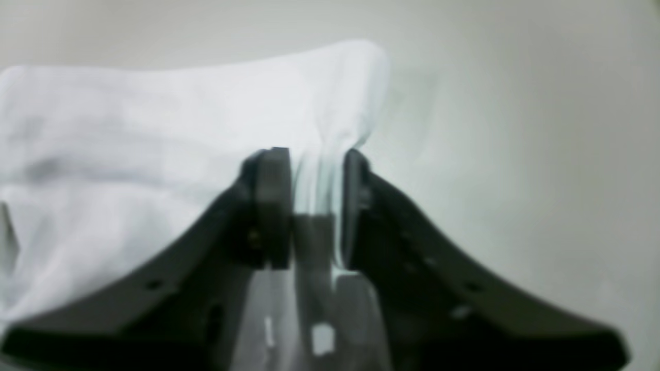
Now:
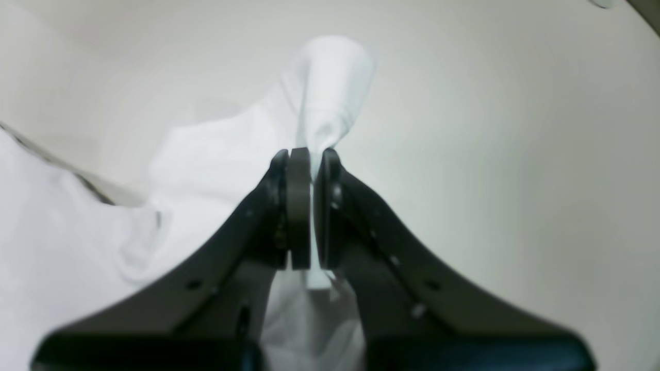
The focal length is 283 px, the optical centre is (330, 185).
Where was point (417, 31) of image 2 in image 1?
out of view
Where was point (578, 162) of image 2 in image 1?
out of view
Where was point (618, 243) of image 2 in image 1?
out of view
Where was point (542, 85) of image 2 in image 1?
out of view
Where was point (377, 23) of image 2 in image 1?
out of view
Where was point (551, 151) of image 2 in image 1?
out of view
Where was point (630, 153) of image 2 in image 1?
out of view
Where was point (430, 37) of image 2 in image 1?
out of view
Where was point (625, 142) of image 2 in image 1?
out of view
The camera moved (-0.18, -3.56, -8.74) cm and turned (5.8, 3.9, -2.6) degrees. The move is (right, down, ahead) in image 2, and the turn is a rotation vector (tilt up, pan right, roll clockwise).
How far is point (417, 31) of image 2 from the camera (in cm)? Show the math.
Match in image 1: out of view, so can't triangulate
Depth ≈ 24.2 cm
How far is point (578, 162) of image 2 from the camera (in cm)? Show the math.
Match in image 1: out of view, so can't triangulate
Depth ≈ 23.8 cm
